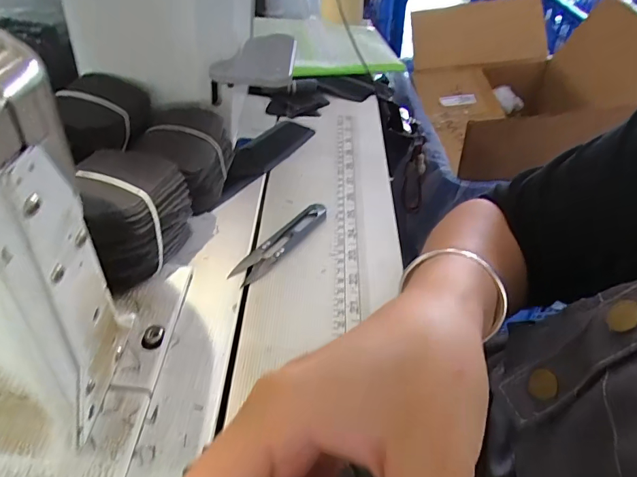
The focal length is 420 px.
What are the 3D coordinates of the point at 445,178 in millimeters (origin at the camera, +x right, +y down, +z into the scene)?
(209, -99, 696)

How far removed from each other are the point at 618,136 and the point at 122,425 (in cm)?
30.8

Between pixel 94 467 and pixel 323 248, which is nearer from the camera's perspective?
pixel 94 467

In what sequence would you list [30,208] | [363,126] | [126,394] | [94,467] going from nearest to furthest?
1. [30,208]
2. [94,467]
3. [126,394]
4. [363,126]

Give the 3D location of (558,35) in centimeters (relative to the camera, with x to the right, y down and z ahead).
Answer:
(89.8, -76.0, 158.2)

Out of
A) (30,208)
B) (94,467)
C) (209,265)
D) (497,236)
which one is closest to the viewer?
(30,208)

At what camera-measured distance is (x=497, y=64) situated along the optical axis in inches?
39.06

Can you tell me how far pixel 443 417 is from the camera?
120 mm

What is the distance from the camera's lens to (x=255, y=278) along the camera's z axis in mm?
317

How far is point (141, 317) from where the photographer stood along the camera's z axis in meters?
0.272

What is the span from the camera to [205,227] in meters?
0.349

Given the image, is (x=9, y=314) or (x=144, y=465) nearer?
(x=9, y=314)

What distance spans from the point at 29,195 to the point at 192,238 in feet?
0.632

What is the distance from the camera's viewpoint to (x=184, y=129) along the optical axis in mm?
344

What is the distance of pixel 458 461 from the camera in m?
0.115

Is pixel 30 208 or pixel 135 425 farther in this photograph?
pixel 135 425

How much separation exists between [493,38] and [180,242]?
85.5cm

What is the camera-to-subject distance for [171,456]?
0.222 metres

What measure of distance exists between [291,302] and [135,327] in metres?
0.104

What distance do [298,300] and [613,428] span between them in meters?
0.193

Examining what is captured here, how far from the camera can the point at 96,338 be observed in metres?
0.212

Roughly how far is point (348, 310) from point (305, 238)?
2.99 inches

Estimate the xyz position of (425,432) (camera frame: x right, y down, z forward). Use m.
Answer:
(0.030, 0.054, 0.118)
